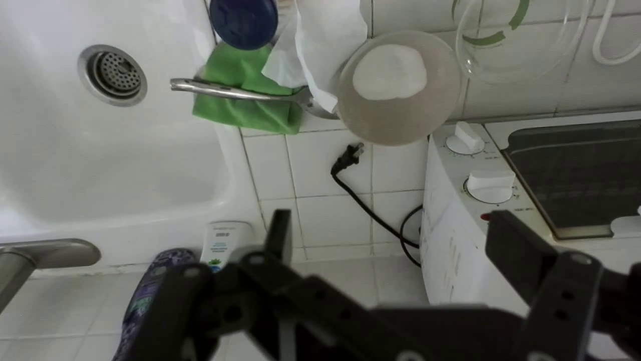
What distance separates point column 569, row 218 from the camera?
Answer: About 0.316 m.
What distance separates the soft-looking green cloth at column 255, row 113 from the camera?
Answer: About 0.436 m.
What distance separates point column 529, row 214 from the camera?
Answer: About 0.320 m.
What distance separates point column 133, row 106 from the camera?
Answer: About 0.687 m.
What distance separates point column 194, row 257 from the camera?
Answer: About 0.605 m.
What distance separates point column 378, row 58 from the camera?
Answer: About 0.391 m.
